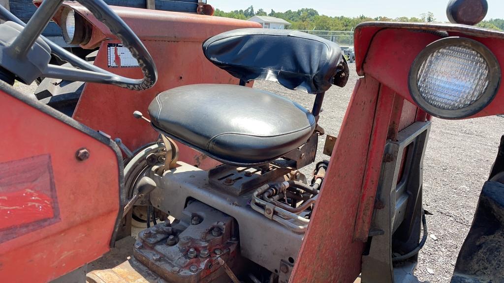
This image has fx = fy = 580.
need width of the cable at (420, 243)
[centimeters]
~1.3 centimeters
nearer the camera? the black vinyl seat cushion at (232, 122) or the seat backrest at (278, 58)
the black vinyl seat cushion
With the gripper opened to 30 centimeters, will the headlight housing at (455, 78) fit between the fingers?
yes
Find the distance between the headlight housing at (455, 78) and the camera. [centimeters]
~109.0 centimeters
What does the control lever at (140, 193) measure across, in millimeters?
~36 millimeters
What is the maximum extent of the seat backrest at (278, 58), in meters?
~0.424 meters
